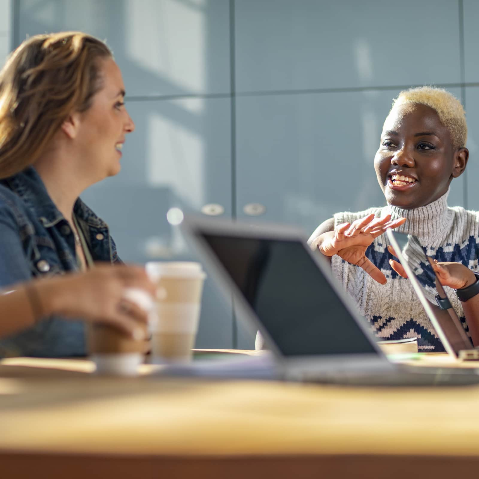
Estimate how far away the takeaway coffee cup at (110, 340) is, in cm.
122.7
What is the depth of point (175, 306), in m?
1.488
